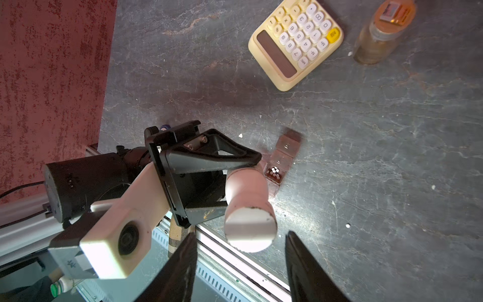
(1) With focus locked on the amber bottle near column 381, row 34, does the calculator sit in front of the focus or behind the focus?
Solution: behind the focus
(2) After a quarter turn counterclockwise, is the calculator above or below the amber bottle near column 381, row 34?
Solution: below
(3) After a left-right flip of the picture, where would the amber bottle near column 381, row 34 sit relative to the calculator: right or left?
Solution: left
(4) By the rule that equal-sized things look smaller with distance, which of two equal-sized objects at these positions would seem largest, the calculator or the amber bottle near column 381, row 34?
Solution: the amber bottle
